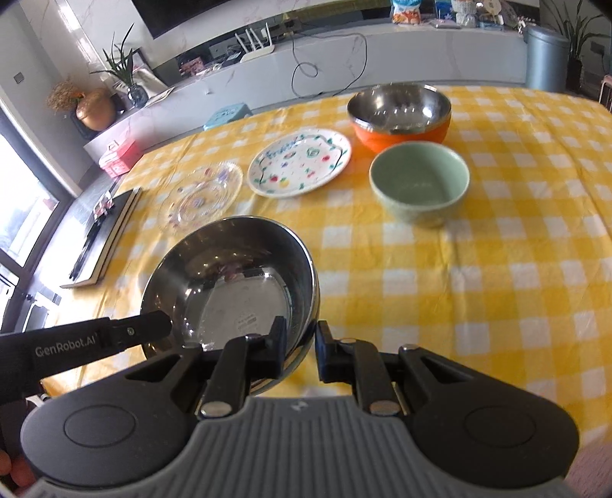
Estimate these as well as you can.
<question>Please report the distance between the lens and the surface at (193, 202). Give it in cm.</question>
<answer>From the look of it, the surface at (193, 202) is 40.9 centimeters from the camera.</answer>
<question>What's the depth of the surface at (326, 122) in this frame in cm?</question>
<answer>The camera's distance to the surface at (326, 122) comes out to 43.1 centimeters.</answer>
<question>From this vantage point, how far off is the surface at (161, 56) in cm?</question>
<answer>The camera is separated from the surface at (161, 56) by 138.6 centimeters.</answer>
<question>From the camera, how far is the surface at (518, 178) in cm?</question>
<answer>The surface at (518, 178) lies at roughly 26.2 centimeters from the camera.</answer>
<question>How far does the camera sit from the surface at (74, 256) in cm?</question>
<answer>The surface at (74, 256) is at a depth of 41.5 centimeters.</answer>
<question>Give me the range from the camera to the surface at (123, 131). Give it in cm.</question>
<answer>The distance from the camera to the surface at (123, 131) is 162.7 centimeters.</answer>
